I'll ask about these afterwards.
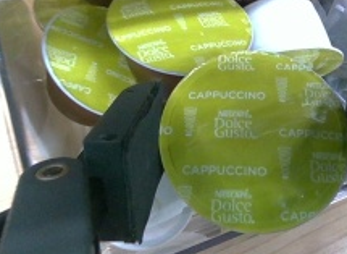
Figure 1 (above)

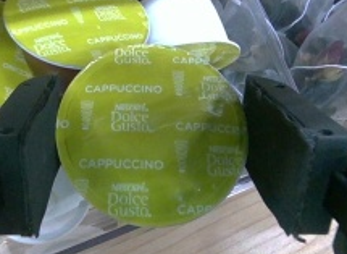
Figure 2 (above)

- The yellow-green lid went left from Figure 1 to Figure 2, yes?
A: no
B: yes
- B
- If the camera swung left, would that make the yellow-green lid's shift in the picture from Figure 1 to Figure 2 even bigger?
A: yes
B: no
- B
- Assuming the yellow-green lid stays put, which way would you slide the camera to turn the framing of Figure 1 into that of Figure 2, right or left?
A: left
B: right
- B
